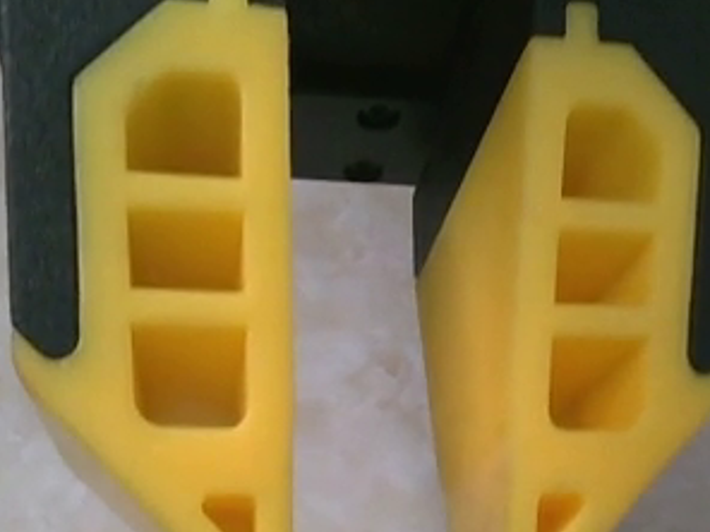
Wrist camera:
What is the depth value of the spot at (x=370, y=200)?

The spot at (x=370, y=200) sits 0.458 meters from the camera.

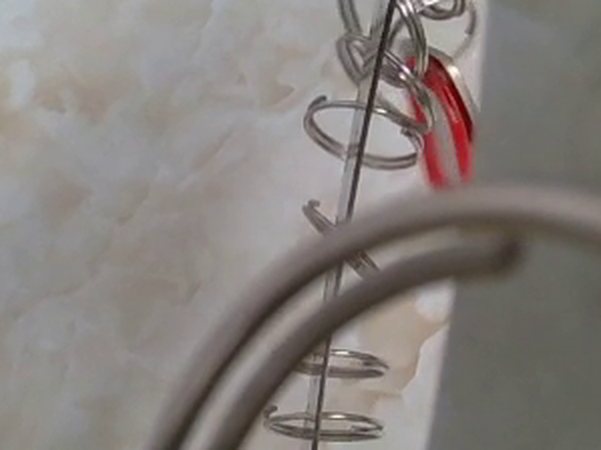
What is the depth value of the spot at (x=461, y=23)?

The spot at (x=461, y=23) sits 0.300 meters from the camera.

